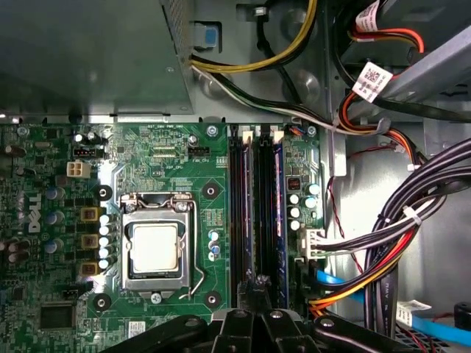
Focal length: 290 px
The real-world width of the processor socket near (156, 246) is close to 4.7 cm.
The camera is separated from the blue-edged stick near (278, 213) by 19.1 cm.
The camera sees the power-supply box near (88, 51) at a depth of 12.6 cm.
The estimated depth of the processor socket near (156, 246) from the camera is 19.7 cm.
